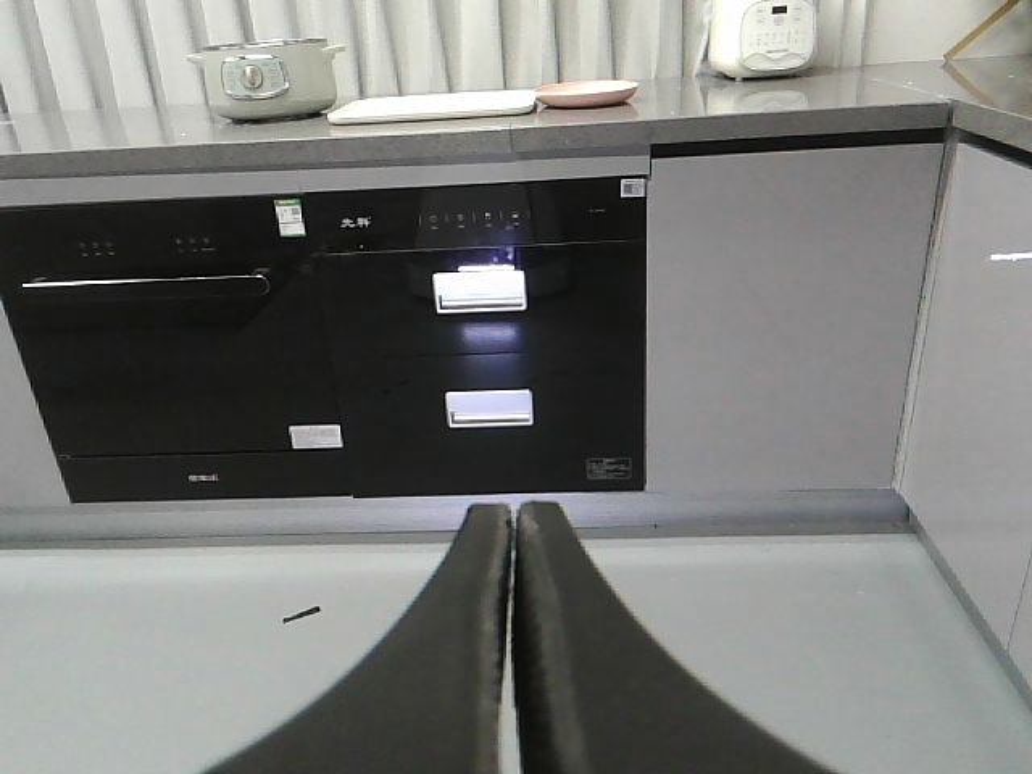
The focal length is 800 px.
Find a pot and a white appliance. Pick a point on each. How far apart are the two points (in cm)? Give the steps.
Pot: at (255, 79), depth ≈ 145.4 cm
White appliance: at (765, 39), depth ≈ 158.8 cm
Offset in the image plane ≈ 97.3 cm
Depth offset = 158.8 - 145.4 = 13.4 cm
Straight-line distance = √(offset in the image plane² + depth offset²) = √(97.3² + 13.4²) = 98.2 cm
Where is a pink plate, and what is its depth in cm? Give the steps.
Location: (574, 92)
Opposite edges: (536, 94), (632, 94)
Size in pixels = 632 - 536 = 96 px
Actual size ≈ 18.0 cm
Depth = focal length × actual size / size in pixels = 800 × 18.0 / 96 = 150.0 cm
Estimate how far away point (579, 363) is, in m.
1.47
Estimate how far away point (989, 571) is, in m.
1.17
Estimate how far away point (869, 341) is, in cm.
140.9
